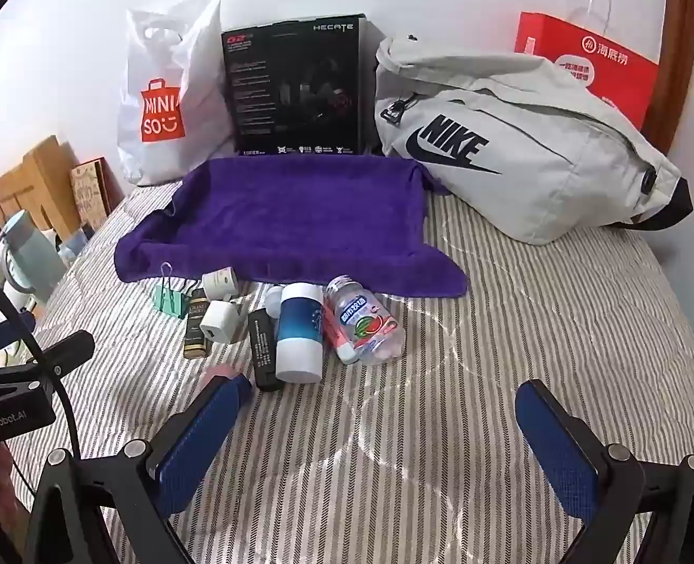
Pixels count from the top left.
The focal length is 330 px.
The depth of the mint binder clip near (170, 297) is 0.299 m.
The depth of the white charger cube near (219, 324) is 0.264 m.
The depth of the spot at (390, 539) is 0.162 m.
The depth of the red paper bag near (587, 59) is 0.283 m.
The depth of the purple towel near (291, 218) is 0.392 m.
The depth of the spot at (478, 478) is 0.185 m.
